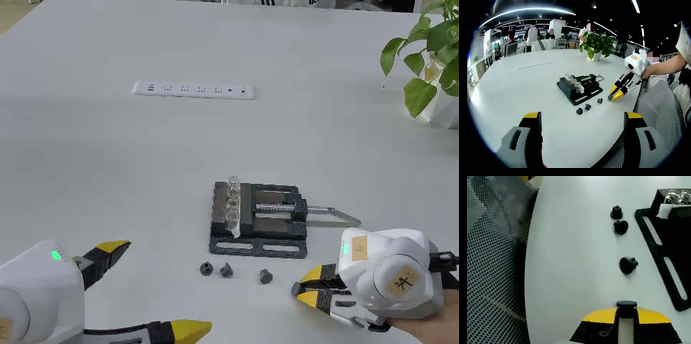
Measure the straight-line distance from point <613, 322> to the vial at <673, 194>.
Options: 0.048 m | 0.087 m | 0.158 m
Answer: 0.158 m
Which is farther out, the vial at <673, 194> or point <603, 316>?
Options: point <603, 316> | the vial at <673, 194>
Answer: the vial at <673, 194>
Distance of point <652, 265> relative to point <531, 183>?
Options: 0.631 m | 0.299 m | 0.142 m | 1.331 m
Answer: 0.299 m
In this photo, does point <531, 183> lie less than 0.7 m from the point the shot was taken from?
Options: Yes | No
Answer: Yes
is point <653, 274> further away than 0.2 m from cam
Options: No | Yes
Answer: No
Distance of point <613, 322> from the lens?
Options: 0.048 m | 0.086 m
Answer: 0.086 m
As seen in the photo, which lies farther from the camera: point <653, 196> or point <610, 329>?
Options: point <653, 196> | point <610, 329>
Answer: point <653, 196>
